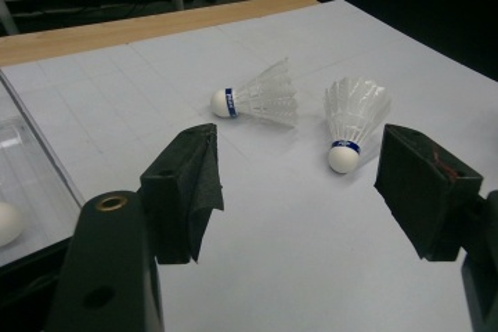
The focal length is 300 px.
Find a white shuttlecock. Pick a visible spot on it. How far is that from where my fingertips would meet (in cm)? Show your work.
Where the fingertips would meet: pixel (297, 153), depth ≈ 10.8 cm
White shuttlecock: pixel (357, 100), depth ≈ 25.9 cm
Forward = object depth - fingertip depth = 25.9 - 10.8 = 15.1 cm
Right of the fingertips ≈ 5.9 cm
Down from the fingertips ≈ -5.2 cm
Total distance = √(forward² + right² + down²) = √(15.1² + 5.9² + (-5.2)²) = 17.0 cm
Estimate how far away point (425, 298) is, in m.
0.199
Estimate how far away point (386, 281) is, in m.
0.203
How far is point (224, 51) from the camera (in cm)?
36.9
